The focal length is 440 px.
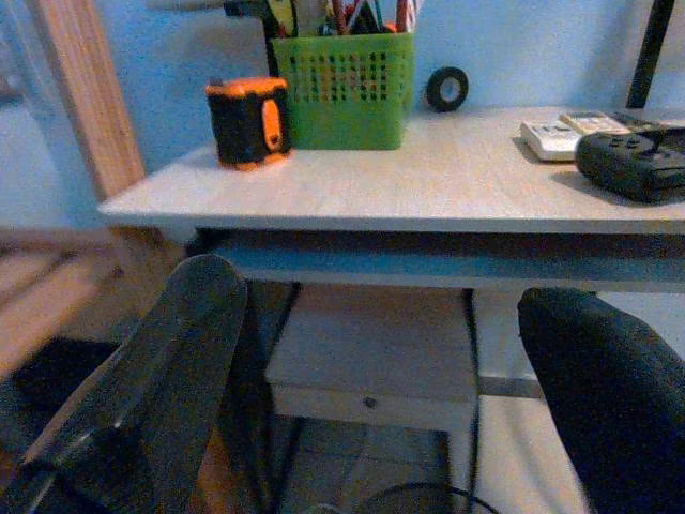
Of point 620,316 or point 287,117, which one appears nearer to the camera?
point 620,316

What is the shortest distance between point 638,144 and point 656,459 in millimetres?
345

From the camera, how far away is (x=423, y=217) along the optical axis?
0.326 metres

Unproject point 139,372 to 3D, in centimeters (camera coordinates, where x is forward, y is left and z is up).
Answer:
(6.2, 2.9, -1.6)

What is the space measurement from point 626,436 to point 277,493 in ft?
2.845

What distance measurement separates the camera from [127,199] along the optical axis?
378mm

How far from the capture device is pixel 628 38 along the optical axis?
59.5cm

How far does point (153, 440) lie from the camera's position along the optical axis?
6.1cm

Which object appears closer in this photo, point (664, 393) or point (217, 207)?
point (664, 393)

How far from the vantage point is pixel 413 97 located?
658 mm

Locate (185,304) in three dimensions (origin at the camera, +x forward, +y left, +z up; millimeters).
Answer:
(76, 28, -8)

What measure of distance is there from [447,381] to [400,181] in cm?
36.9

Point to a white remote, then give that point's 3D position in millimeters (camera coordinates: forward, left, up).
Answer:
(551, 138), at (427, -203, 116)

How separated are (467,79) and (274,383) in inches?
21.16

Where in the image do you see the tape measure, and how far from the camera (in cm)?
(248, 120), 43.2 cm

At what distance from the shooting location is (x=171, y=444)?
0.067 meters

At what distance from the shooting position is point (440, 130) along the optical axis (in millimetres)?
537

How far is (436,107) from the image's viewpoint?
2.128 feet

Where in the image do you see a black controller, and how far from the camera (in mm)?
[632, 161], 317 mm
